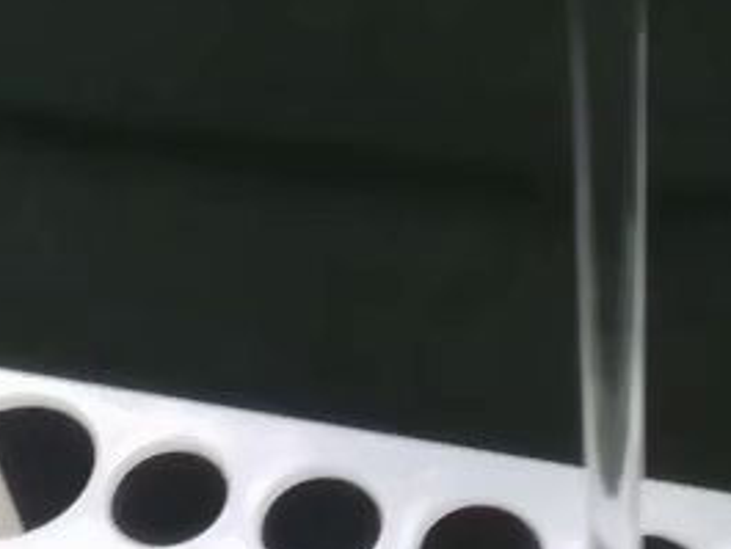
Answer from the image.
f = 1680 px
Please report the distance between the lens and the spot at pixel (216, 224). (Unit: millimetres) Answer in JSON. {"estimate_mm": 467}
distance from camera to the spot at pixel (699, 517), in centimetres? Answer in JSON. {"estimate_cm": 29.0}
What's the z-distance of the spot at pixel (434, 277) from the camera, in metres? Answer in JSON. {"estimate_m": 0.448}
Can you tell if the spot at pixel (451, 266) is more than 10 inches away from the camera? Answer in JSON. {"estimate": true}
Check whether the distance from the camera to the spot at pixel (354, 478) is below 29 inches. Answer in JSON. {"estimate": true}
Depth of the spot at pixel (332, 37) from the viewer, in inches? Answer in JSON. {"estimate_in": 20.3}
